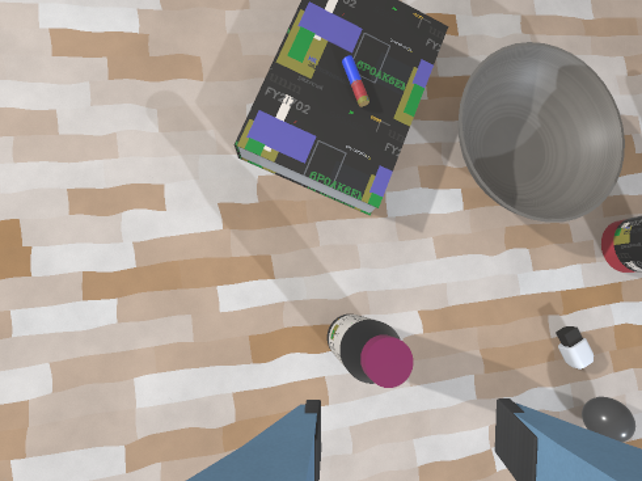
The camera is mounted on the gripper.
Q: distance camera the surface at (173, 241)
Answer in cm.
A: about 32.0 centimetres
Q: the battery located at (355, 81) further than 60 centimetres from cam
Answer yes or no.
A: no
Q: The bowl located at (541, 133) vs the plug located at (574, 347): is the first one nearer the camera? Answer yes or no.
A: no
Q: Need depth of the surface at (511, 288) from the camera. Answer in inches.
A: about 13.7 inches
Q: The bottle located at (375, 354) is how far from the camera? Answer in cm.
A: about 19.9 centimetres
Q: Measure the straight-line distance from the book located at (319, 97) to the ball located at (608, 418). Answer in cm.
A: about 40.8 centimetres
